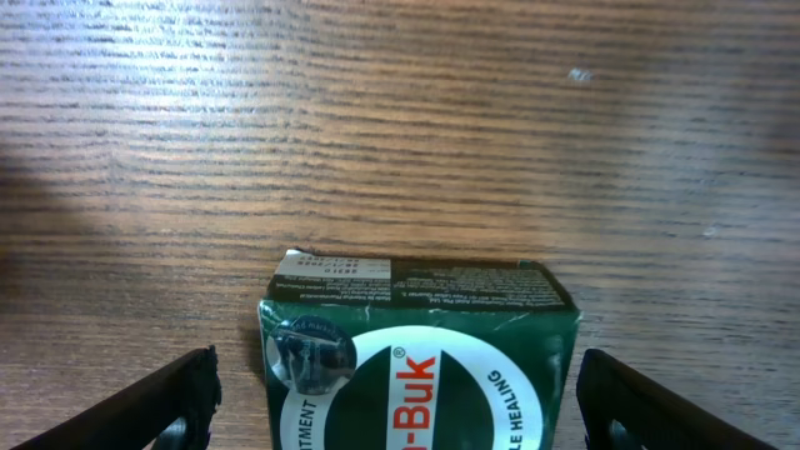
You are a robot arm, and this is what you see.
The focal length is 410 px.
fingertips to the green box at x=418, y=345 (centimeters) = 2
